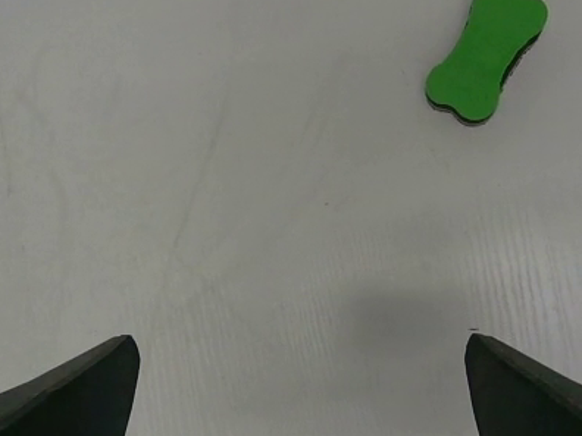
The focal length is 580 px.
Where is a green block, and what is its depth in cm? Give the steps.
Position in the image: (506, 21)
Edges: (460, 37), (514, 68)
Size in the image = √((514 − 460)² + (68 − 37)²) = 62 px
Actual size ≈ 3.4 cm
Distance from the camera = focal length × actual size ÷ size in the image = 580 × 3.4 ÷ 62 = 31.8 cm
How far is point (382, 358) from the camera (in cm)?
32.9
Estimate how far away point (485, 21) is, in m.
0.305
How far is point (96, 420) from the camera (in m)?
0.124
